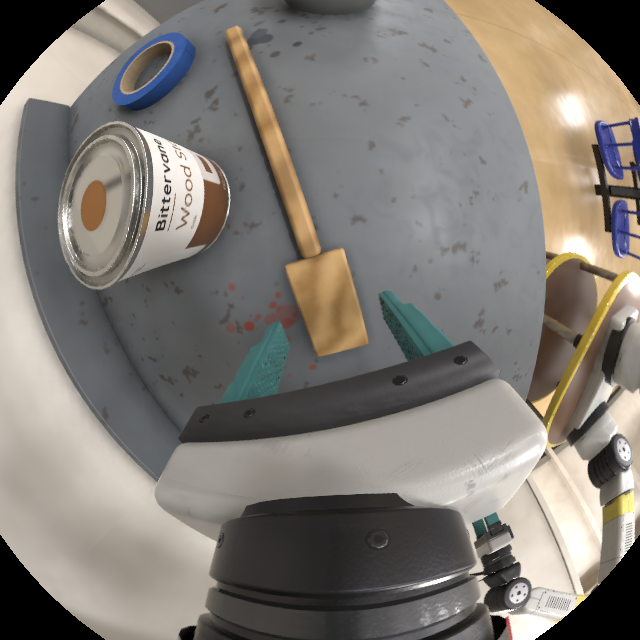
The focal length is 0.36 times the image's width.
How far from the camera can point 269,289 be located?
0.719 feet

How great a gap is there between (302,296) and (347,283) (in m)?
0.04

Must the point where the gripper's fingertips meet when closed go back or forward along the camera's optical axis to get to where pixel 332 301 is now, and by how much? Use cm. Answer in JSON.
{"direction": "forward", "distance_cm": 2.8}

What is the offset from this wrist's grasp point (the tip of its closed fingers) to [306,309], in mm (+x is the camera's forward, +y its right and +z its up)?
(32, -23, 10)

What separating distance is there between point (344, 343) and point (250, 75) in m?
0.29

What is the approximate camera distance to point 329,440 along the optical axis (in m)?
0.05

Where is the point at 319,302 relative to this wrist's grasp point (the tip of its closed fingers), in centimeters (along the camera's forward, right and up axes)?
(2.9, -1.0, 1.7)

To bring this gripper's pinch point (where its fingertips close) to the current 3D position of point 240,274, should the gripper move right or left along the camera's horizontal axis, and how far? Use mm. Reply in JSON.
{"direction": "left", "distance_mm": 87}

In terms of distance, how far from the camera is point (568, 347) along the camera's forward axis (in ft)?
1.62

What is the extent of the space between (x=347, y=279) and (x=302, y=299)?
0.04 m

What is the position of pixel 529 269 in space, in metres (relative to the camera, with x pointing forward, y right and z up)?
(0.197, 0.256, 0.062)

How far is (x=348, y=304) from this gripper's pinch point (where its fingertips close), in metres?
0.04

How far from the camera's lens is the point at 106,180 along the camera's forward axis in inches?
2.96

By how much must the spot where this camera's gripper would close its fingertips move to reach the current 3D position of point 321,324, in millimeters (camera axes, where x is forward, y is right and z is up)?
(38, -9, -4)

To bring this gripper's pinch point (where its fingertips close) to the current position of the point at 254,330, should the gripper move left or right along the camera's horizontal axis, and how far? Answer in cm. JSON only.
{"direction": "left", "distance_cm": 7.9}

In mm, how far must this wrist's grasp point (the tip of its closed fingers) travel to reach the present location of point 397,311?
63

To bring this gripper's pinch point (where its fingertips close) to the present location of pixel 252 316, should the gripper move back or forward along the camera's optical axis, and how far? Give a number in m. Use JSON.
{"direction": "forward", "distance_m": 0.045}

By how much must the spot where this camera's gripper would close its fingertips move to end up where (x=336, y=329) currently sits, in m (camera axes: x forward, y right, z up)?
(0.039, 0.006, -0.009)

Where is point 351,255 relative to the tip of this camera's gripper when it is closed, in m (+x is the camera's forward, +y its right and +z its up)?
(0.019, 0.019, 0.059)

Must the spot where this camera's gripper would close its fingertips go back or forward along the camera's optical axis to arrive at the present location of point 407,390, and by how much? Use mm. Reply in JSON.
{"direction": "back", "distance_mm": 125}
